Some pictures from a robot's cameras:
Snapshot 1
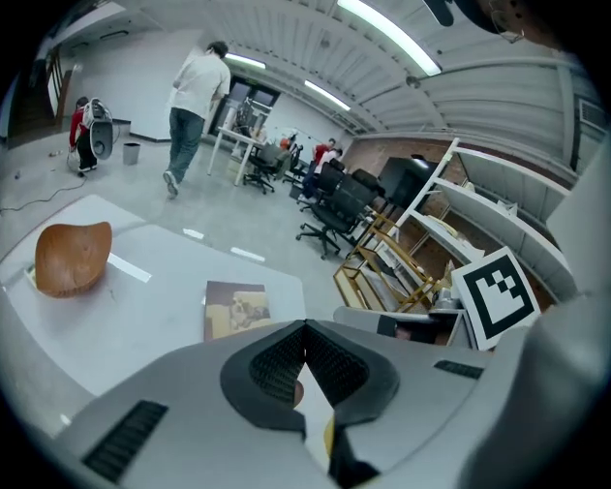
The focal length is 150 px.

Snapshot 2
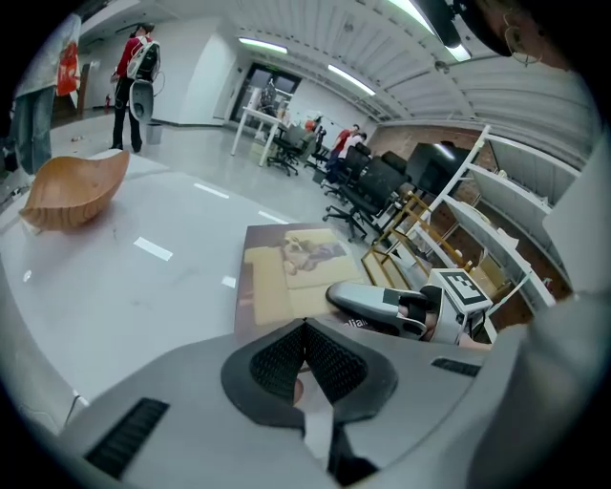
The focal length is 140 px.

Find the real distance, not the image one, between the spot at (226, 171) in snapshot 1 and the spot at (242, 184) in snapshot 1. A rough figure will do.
About 0.52m

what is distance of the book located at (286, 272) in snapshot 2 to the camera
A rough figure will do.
About 0.19m

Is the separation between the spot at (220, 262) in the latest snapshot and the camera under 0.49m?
Yes

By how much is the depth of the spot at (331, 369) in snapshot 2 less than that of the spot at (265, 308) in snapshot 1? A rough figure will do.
0.29m

